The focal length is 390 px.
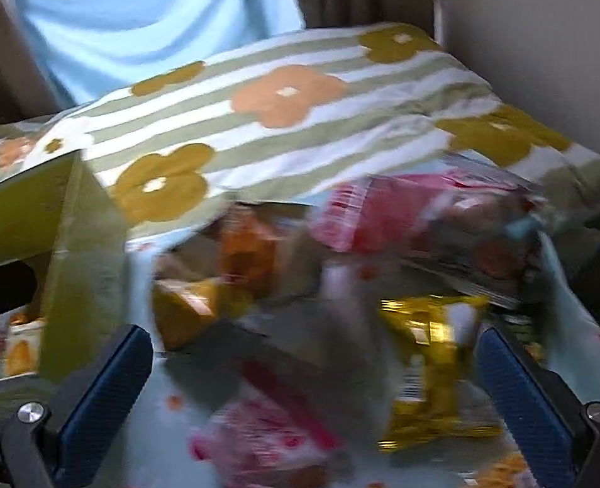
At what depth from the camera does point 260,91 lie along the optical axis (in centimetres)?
82.8

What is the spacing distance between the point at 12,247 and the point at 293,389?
0.367 meters

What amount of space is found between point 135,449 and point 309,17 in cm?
121.4

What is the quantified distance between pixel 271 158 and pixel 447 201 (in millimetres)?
464

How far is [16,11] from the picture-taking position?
880 millimetres

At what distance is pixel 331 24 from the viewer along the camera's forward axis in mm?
1087

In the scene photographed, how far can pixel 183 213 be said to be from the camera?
2.115 ft

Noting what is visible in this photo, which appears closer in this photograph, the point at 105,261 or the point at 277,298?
the point at 277,298

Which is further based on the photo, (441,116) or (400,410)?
(441,116)

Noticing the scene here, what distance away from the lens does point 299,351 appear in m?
0.279

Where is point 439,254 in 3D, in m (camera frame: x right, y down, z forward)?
(0.105, 0.009, 0.279)

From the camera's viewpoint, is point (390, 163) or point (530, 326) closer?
point (530, 326)

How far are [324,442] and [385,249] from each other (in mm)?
144

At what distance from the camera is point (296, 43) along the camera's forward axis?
0.957m

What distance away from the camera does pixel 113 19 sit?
1.047 metres

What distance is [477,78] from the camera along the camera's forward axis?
2.364 ft

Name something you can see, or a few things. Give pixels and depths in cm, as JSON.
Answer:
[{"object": "blurred pink wrapper", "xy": [266, 443], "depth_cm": 21.7}, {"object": "shiny gold foil packet", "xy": [432, 374], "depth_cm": 21.0}]

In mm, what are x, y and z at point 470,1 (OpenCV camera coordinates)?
(480, -676, 856)
